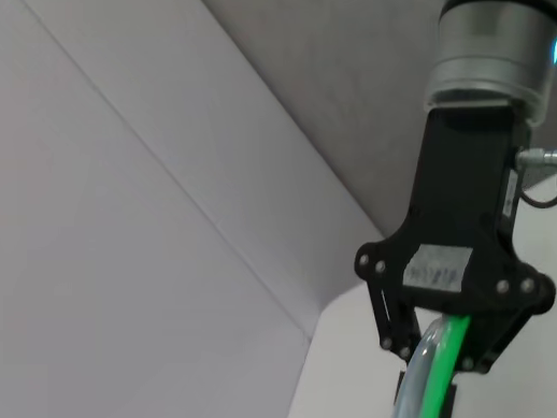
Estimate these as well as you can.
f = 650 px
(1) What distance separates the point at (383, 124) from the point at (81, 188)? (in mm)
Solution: 526 mm
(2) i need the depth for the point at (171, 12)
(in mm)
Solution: 890 mm
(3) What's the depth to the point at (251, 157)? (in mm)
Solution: 871 mm
